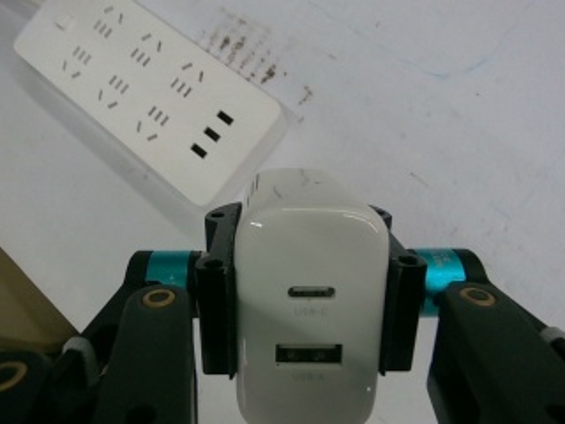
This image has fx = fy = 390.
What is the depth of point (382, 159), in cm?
25.7
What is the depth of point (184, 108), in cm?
26.1
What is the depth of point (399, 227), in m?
0.248
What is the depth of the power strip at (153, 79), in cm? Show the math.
Actual size ≈ 8.7 cm
Opposite edges: (109, 134), (187, 37)
Size in the image = √((187 − 109)² + (134 − 37)²) = 124 px
Depth = focal length × actual size / size in the image = 390 × 8.7 / 124 = 27.4 cm
